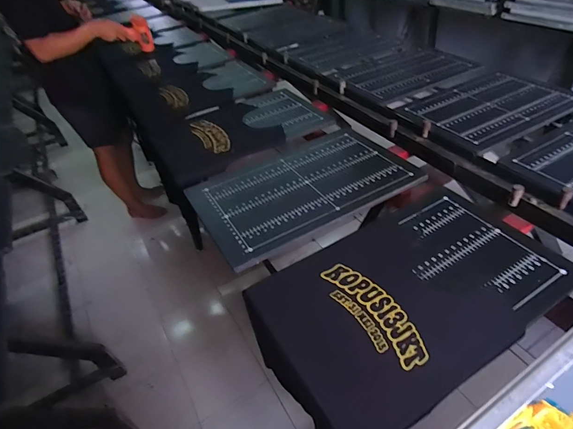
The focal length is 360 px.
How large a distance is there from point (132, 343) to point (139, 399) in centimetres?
33.3

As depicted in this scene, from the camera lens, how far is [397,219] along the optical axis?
85.9cm

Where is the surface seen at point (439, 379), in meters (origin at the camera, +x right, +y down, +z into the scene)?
(0.258, 0.278, 0.559)

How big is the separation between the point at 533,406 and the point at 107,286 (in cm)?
197.9

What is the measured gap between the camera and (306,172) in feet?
3.473

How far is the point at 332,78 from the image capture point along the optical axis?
5.177 ft

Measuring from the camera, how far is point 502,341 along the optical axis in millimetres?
585

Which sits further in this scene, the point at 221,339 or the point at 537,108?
the point at 221,339

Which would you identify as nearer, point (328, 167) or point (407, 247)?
point (407, 247)

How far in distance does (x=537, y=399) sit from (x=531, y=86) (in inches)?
48.46

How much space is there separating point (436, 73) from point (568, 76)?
107.9 centimetres

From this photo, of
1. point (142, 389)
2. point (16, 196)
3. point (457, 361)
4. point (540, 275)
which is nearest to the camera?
point (457, 361)

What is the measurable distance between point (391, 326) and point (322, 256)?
22.3cm

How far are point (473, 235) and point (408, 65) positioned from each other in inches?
42.14

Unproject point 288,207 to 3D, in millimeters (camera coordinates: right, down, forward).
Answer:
(12, -14, 979)

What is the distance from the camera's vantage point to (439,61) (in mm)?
1556

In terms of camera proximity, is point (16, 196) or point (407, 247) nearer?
point (407, 247)

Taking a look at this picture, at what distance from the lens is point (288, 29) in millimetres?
2032

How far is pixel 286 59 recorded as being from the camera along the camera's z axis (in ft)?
5.568

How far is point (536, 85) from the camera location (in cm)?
131.0

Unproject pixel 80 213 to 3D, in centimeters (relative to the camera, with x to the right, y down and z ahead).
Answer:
(-123.6, 0.5, 234.4)

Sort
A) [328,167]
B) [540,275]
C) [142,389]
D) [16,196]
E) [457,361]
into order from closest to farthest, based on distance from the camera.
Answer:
[457,361]
[540,275]
[328,167]
[142,389]
[16,196]

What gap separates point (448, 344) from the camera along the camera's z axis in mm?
598
